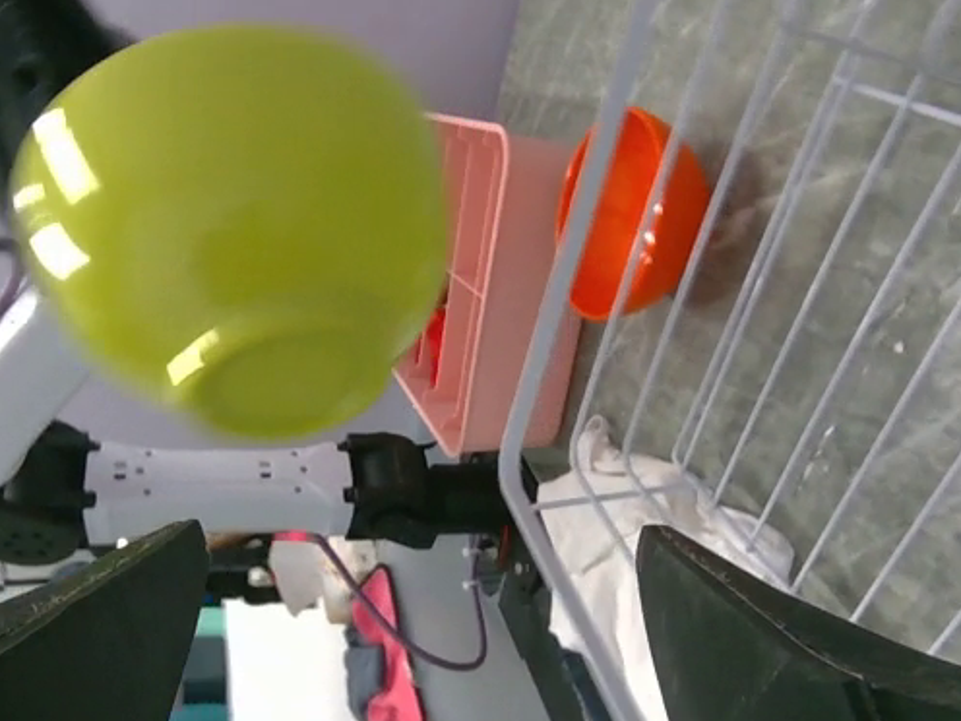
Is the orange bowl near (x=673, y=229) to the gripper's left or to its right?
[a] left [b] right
b

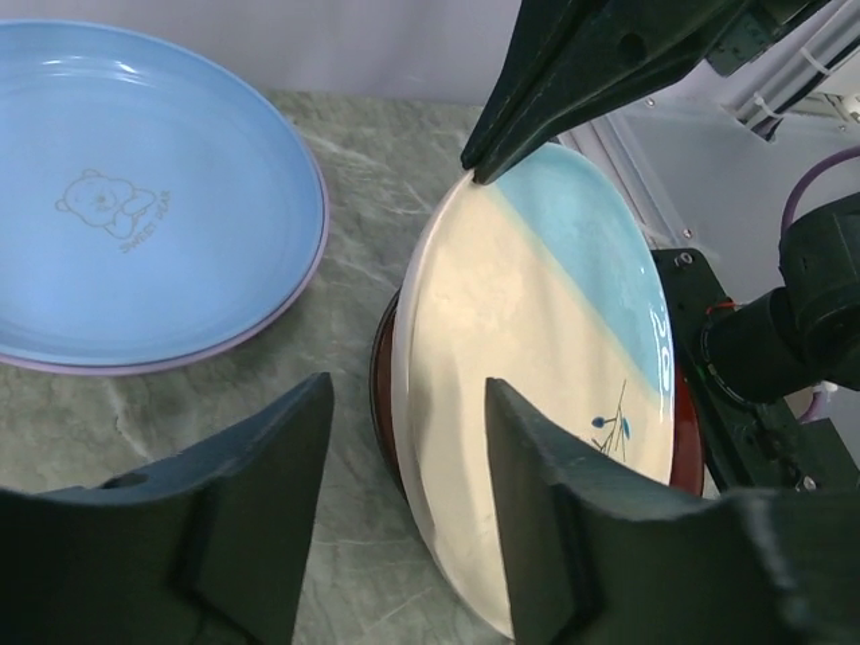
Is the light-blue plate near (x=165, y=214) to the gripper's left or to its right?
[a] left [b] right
a

